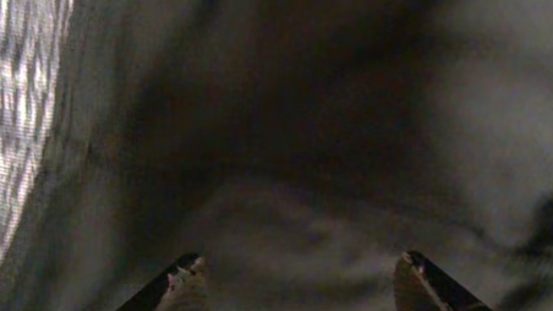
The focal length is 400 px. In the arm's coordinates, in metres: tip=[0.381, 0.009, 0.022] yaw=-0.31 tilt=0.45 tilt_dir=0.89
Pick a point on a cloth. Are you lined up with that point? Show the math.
Cloth: pixel (363, 85)
Where the gripper would land: (282, 234)
Error right in the picture ≈ 0.026 m
Error up in the picture ≈ 0.048 m
Picture right, in the arm's axes = (cos(yaw), sin(yaw)) = (cos(-0.31), sin(-0.31)) = (0.952, -0.305)
Picture up, in the arm's axes = (-sin(yaw), cos(yaw)) = (0.305, 0.952)
Move = error right × picture right + error up × picture up = 0.026 × (0.952, -0.305) + 0.048 × (0.305, 0.952) = (0.039, 0.038) m
New position = tip + move = (0.381, 0.009) + (0.039, 0.038) = (0.420, 0.047) m
Length of the move = √(0.039² + 0.038²) = 0.054 m
Lined up (within 0.02 m)? 0.054 ≥ 0.02, so no
